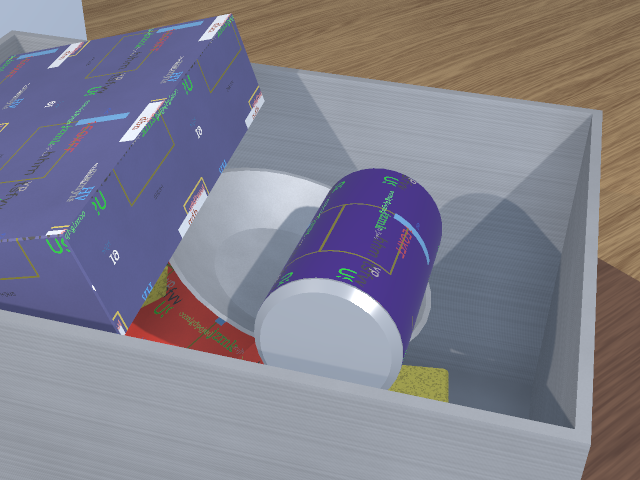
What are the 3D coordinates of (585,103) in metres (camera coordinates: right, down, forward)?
(0.836, -0.430, 2.806)

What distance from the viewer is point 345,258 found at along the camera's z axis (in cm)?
38.2

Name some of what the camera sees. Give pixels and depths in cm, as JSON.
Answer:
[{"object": "box", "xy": [113, 163], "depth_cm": 39.2}]

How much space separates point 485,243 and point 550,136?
0.09 meters

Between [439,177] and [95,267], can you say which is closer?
[95,267]

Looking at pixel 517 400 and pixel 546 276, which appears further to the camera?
pixel 517 400

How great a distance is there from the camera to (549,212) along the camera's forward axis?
1.814ft

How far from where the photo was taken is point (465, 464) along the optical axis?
33.0cm

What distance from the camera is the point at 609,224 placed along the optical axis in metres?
2.26

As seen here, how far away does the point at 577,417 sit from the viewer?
31.8cm

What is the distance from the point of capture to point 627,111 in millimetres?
2767

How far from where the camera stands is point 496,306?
1.983 feet

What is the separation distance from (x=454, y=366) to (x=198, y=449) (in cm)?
31.4

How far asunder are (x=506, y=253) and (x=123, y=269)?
280 millimetres

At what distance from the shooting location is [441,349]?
2.097 ft

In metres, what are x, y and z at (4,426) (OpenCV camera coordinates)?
(-0.140, 0.083, 0.395)

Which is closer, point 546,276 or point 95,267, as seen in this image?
point 95,267

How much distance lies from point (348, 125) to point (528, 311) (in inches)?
6.95
